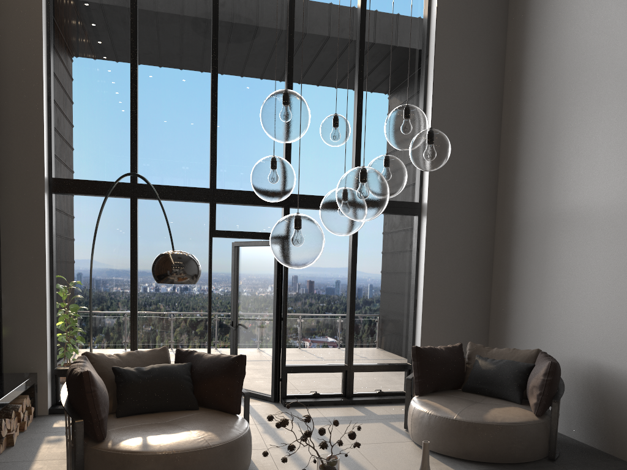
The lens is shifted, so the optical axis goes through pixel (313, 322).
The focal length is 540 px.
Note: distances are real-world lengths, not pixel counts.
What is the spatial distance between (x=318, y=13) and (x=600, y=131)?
11.3 ft

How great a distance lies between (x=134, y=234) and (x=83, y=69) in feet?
5.94

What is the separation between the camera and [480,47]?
653cm

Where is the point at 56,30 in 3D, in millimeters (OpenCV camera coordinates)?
(-2703, -3074, 5640)

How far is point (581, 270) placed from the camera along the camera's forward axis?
534cm

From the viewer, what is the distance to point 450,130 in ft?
21.4

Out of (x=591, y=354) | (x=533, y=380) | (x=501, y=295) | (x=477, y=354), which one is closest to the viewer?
(x=533, y=380)

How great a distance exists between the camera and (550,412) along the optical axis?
4963mm

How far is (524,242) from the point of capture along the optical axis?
20.5ft

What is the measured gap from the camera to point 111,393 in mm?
4334

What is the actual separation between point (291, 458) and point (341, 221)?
8.69 ft

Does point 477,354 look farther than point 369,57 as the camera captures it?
No

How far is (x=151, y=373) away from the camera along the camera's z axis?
14.4 ft

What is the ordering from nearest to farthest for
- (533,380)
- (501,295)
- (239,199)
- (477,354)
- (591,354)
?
(533,380)
(591,354)
(477,354)
(239,199)
(501,295)

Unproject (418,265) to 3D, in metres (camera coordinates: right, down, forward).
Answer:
(1.33, -0.71, 6.78)

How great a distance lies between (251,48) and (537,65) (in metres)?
3.25

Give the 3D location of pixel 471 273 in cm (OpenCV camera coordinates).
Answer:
(200, -61, 679)

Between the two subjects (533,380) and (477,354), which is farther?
(477,354)

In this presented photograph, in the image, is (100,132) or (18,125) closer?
(18,125)

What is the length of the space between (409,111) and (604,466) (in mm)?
3695

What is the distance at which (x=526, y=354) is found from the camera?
549 cm

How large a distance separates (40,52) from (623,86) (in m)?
5.61

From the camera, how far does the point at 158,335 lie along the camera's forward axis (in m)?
6.18
